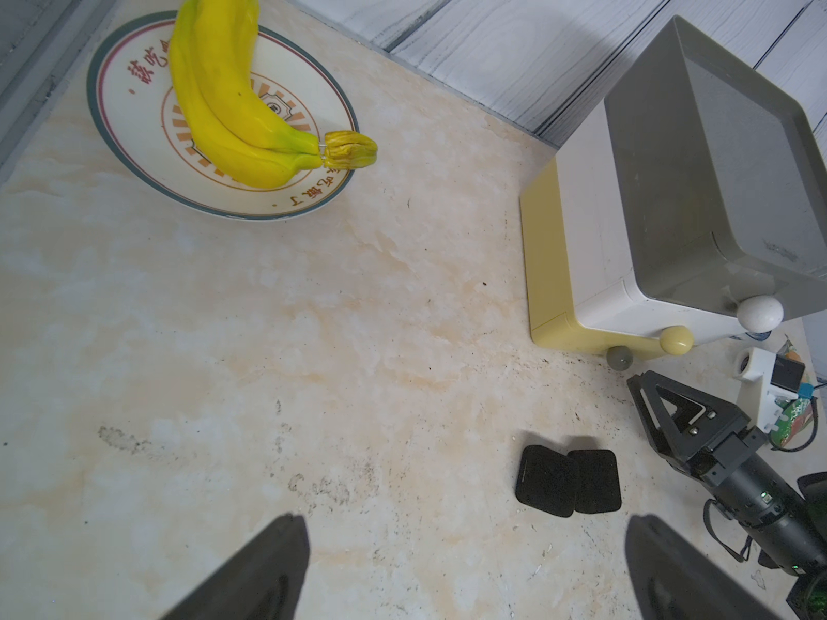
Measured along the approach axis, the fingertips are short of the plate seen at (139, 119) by 255 mm.
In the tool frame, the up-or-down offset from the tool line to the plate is 101 mm up.
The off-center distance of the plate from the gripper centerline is 252 mm to the left.
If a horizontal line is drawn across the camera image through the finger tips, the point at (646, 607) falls below it.
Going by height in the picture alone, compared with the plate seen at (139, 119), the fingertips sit lower.
